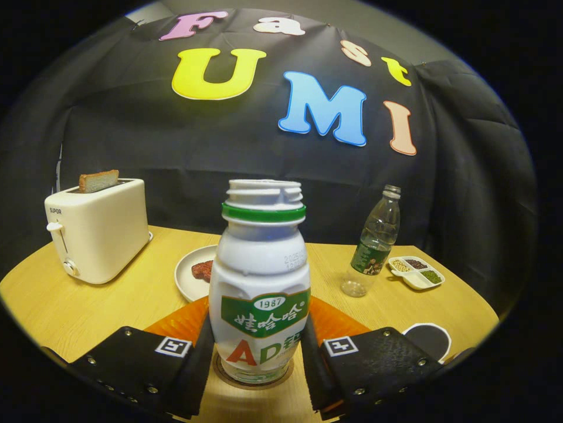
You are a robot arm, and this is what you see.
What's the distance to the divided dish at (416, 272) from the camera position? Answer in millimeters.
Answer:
363
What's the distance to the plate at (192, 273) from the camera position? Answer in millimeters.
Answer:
296
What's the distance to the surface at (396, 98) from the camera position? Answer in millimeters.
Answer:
626
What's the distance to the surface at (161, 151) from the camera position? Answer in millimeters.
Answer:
468
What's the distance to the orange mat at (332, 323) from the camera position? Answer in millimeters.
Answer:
93
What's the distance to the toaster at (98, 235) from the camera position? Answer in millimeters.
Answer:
180
